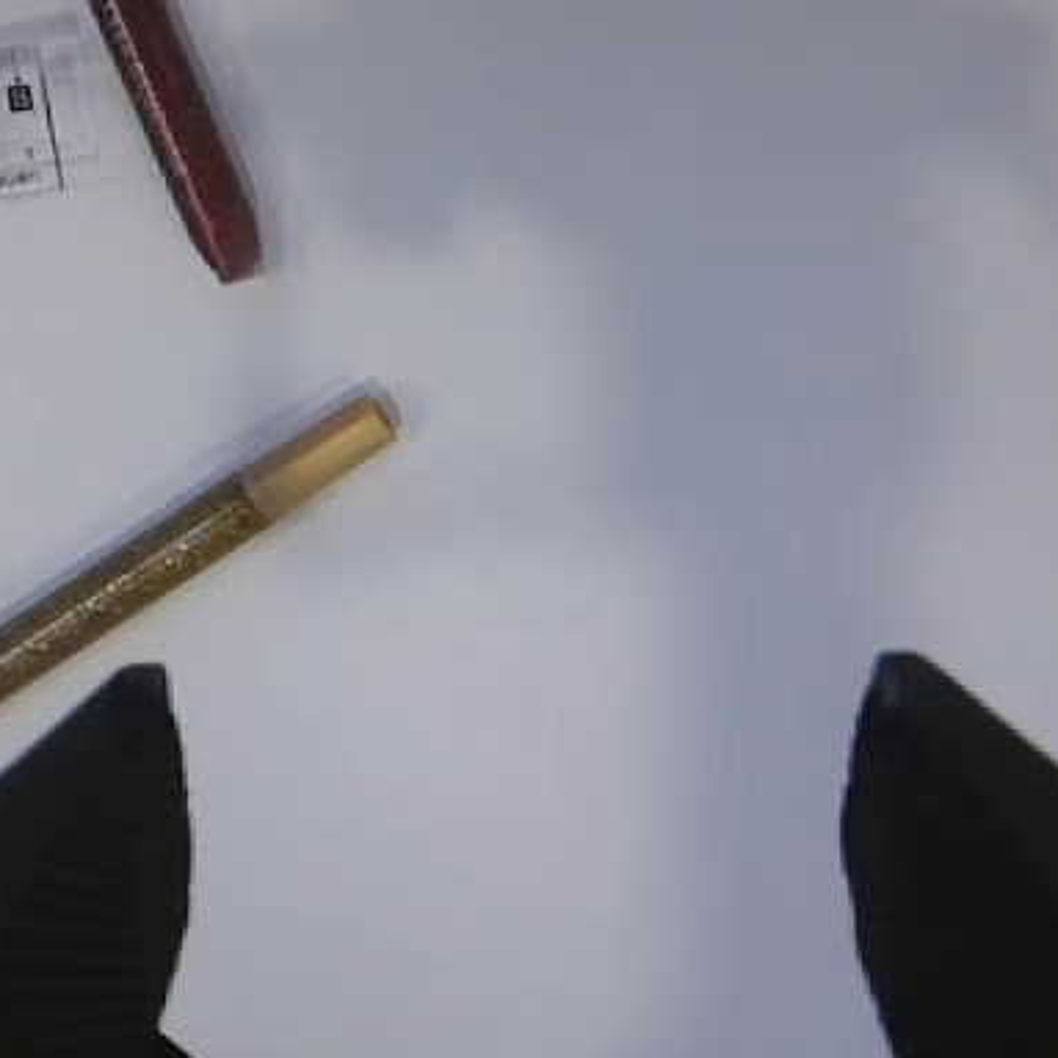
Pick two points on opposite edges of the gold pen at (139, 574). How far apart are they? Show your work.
Real span ≈ 1.5 cm
Edge pixels: (118, 542), (156, 600)
Span in the image = √((156 - 118)² + (600 - 542)²) = 69 px
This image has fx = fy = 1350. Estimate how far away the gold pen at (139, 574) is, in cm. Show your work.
Depth = focal length × real span / span in the image = 1350 × 1.5 / 69 = 29.3 cm
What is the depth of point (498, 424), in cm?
29.4
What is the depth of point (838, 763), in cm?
30.3
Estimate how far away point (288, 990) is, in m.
0.312
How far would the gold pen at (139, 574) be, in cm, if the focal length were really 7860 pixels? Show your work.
Depth = focal length × real span / span in the image = 7860 × 1.5 / 69 = 170.9 cm
